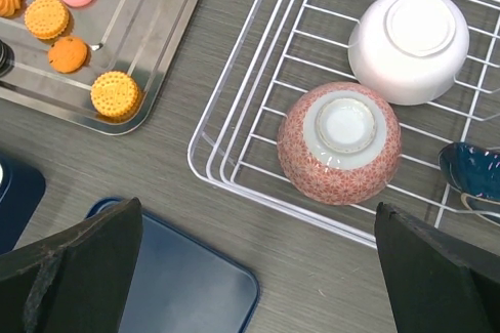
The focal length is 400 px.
> Compared with the right side of the image, does the left side show less or more of the white bowl at 409,43?
less
> Suppose a robot must pull the orange cookie at 47,15, not push it, so it ends up further off-centre in the image. Which side of the orange cookie at 47,15 should the gripper hold, right or left?
left
